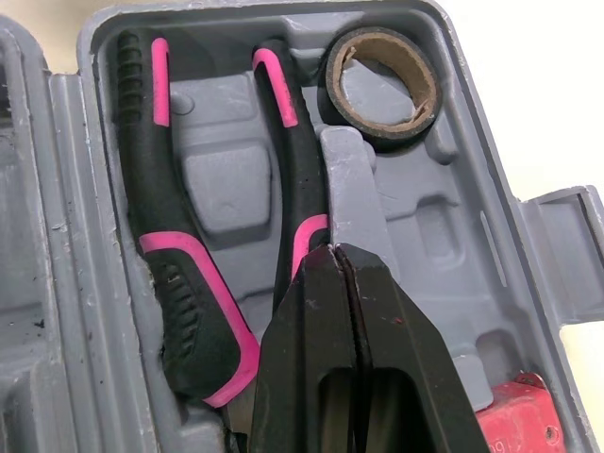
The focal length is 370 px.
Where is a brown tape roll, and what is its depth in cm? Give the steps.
Position in the image: (382, 79)
Opposite edges: (343, 36), (419, 132)
Apparent span = √((419 - 343)² + (132 - 36)²) = 122 px
True span ≈ 4.1 cm
Depth = focal length · true span / apparent span = 370 · 4.1 / 122 = 12.4 cm
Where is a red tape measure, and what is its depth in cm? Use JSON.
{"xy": [513, 425], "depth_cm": 10.3}
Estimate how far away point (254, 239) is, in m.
0.112
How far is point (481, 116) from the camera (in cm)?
12.3
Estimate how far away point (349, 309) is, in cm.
6.7
